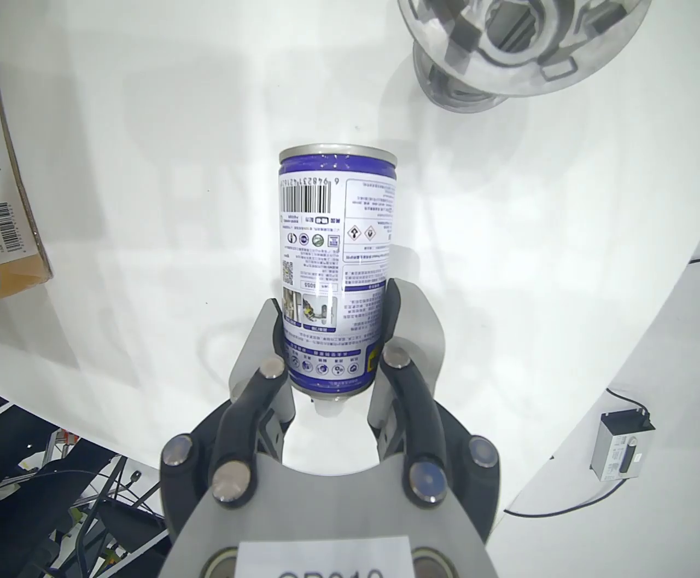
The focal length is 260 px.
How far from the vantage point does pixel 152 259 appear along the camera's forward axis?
165 millimetres

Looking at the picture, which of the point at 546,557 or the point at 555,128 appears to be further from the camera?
the point at 546,557

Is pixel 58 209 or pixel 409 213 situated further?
pixel 58 209

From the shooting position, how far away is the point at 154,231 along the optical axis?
0.157 meters

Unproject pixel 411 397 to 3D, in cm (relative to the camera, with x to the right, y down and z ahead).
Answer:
(2.0, 3.2, 7.4)

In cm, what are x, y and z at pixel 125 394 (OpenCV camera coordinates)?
(-19.2, 9.9, 23.2)

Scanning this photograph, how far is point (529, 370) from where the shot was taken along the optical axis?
0.453ft

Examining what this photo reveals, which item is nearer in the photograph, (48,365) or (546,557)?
(48,365)

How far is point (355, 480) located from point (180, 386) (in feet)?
0.664

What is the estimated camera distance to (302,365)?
10.4 cm

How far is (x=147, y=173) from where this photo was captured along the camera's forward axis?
14.3cm

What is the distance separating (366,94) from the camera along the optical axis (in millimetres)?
108

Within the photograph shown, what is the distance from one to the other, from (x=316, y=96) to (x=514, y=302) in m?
0.132

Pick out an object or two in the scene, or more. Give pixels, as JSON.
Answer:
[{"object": "box", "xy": [16, 230]}]

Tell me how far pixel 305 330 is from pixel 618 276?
0.142m

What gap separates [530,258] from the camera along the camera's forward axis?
11.8 cm

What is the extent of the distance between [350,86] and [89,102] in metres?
0.144

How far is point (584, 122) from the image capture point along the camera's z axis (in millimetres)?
95
